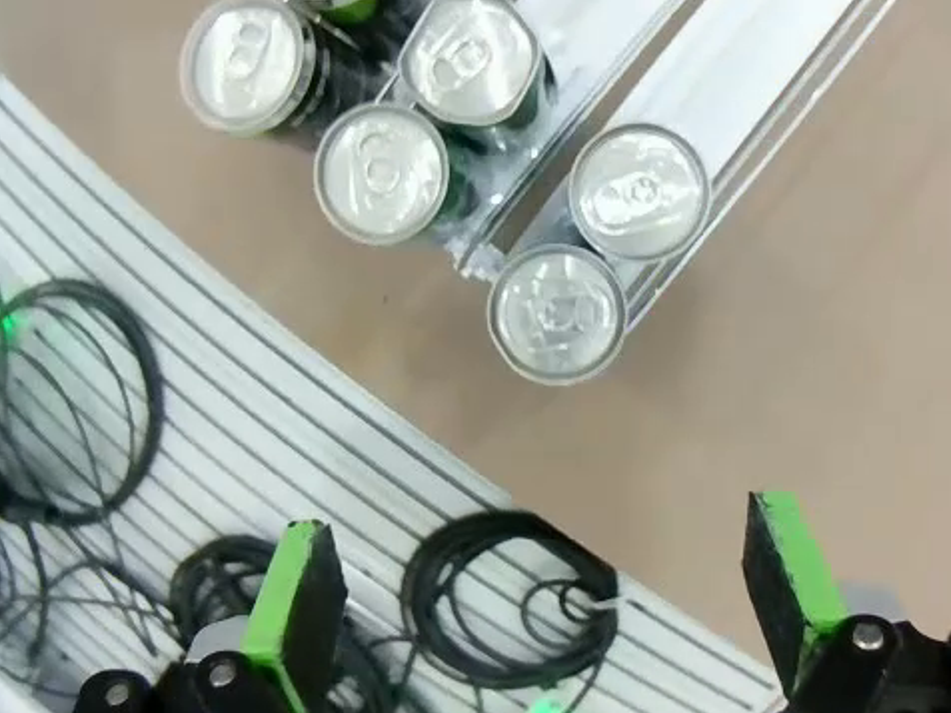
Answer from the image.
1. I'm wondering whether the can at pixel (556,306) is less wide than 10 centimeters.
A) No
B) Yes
B) Yes
